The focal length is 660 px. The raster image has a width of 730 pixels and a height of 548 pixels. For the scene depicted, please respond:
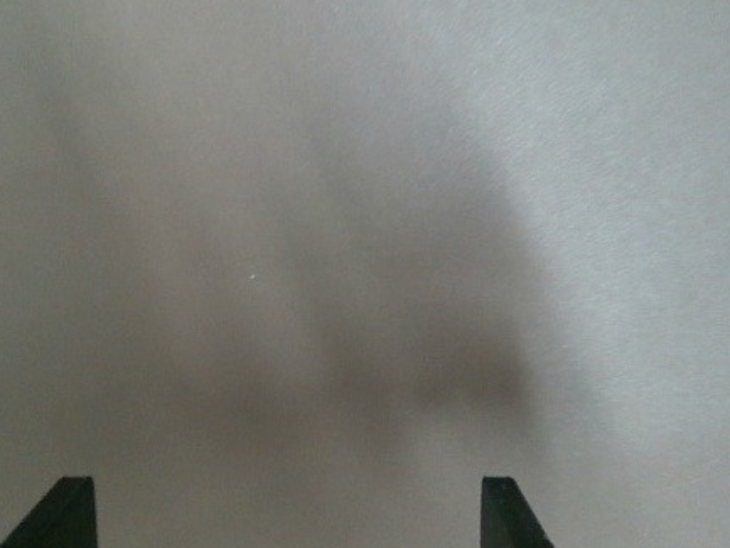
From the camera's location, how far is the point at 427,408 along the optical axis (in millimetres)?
228

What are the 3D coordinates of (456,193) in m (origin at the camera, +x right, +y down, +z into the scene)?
(0.030, -0.027, 0.217)

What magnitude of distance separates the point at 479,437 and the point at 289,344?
72 mm

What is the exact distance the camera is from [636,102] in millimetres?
206

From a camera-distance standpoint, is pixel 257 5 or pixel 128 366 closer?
pixel 257 5

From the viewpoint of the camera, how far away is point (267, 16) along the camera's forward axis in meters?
0.22

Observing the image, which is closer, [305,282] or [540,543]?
[540,543]

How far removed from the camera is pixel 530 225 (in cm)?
21.5

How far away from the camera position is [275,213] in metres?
0.23

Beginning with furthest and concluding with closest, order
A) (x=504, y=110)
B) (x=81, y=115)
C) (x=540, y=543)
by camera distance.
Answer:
(x=81, y=115)
(x=504, y=110)
(x=540, y=543)

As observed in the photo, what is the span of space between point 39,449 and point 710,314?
9.65 inches

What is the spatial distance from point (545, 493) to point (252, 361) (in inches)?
4.31

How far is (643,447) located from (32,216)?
0.756ft

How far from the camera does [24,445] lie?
9.90 inches

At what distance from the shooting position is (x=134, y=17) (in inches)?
8.84

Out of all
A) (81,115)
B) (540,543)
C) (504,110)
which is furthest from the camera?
(81,115)

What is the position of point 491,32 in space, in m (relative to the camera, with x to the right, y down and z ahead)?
(0.041, -0.078, 0.209)

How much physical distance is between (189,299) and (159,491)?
0.246 feet

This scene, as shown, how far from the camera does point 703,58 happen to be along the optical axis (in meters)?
0.20

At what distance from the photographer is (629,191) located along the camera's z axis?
209 millimetres

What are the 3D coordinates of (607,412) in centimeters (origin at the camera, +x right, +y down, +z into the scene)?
(7.9, 4.5, 21.9)

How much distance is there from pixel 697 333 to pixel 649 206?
0.04 metres

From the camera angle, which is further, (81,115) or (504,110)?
(81,115)
